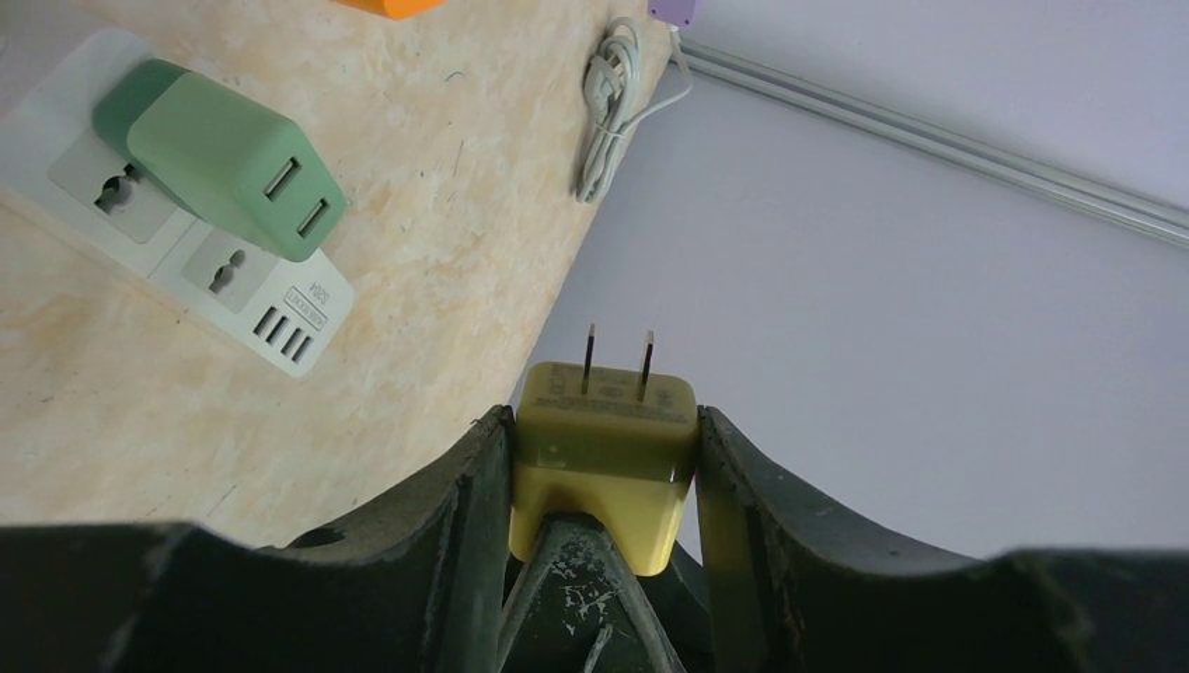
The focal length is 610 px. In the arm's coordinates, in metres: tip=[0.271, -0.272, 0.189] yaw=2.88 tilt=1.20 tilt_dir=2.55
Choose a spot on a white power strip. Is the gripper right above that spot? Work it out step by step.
White power strip: pixel (86, 168)
Where the gripper would land: (139, 226)
Error right in the image ≈ 0.004 m
Error up in the image ≈ 0.022 m
Image right, in the arm's axes = (cos(yaw), sin(yaw)) = (cos(2.88), sin(2.88)) = (-0.966, 0.259)
Image up, in the arm's axes = (-sin(yaw), cos(yaw)) = (-0.259, -0.966)
Move = error right × image right + error up × image up = 0.004 × (-0.966, 0.259) + 0.022 × (-0.259, -0.966) = (-0.010, -0.020) m
Goal = tip + move = (0.271, -0.272) + (-0.010, -0.020) = (0.261, -0.292) m
Length of the move = √((-0.010)² + (-0.020)²) = 0.022 m
Lined up (within 0.02 m)? 0.022 ≥ 0.02, so no
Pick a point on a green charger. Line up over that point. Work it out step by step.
Green charger: pixel (232, 160)
Where the gripper would land: (139, 226)
Error right in the image ≈ 0.016 m
Error up in the image ≈ 0.030 m
Image right, in the arm's axes = (cos(yaw), sin(yaw)) = (cos(2.88), sin(2.88)) = (-0.966, 0.259)
Image up, in the arm's axes = (-sin(yaw), cos(yaw)) = (-0.259, -0.966)
Move = error right × image right + error up × image up = 0.016 × (-0.966, 0.259) + 0.030 × (-0.259, -0.966) = (-0.023, -0.025) m
Goal = tip + move = (0.271, -0.272) + (-0.023, -0.025) = (0.248, -0.297) m
Length of the move = √((-0.023)² + (-0.025)²) = 0.034 m
Lined up to begin with (within 0.02 m)? 0.034 ≥ 0.02, so no
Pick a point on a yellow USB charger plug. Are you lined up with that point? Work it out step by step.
Yellow USB charger plug: pixel (606, 449)
Where the gripper would land: (139, 226)
Error right in the image ≈ -0.011 m (measured in the arm's xy plane; from this camera angle, the point appears right of the landing spot)
Error up in the image ≈ 0.018 m (measured in the arm's xy plane; from this camera angle, the point appears below the landing spot)
Image right, in the arm's axes = (cos(yaw), sin(yaw)) = (cos(2.88), sin(2.88)) = (-0.966, 0.259)
Image up, in the arm's axes = (-sin(yaw), cos(yaw)) = (-0.259, -0.966)
Move = error right × image right + error up × image up = -0.011 × (-0.966, 0.259) + 0.018 × (-0.259, -0.966) = (0.006, -0.020) m
Goal = tip + move = (0.271, -0.272) + (0.006, -0.020) = (0.277, -0.292) m
Length of the move = √(0.006² + (-0.020)²) = 0.021 m
Lined up (within 0.02 m)? 0.021 ≥ 0.02, so no
